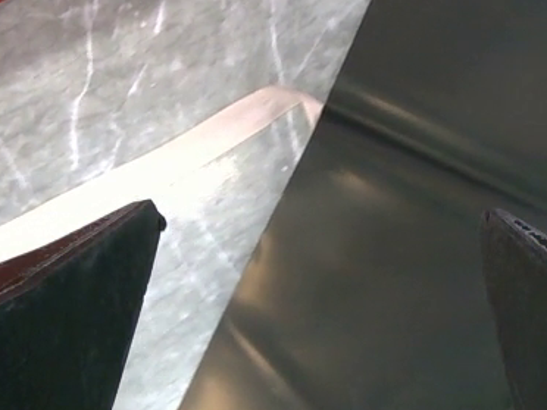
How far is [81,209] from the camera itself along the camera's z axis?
39.0 cm

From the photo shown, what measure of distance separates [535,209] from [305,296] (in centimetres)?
17.4

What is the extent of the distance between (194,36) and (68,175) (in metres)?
0.124

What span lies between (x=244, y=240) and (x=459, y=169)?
0.156m

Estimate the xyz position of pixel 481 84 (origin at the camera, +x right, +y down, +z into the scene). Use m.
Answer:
(0.149, -0.086, 0.394)

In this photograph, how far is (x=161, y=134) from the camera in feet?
1.284

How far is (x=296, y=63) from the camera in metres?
0.393

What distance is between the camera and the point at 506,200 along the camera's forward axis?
394 mm

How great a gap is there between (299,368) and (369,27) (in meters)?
0.238

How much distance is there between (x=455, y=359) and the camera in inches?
15.44

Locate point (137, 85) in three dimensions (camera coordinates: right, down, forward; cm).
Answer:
(-9.0, -8.0, 39.1)

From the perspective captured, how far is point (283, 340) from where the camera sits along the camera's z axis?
1.283 ft

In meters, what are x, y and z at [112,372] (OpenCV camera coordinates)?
(-0.034, 0.036, 0.132)

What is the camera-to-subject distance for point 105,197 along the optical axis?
0.390 meters

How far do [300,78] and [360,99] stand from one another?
44 millimetres

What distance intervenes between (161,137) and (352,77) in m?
0.136

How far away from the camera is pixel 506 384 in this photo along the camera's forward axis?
0.392m

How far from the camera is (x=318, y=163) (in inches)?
15.44
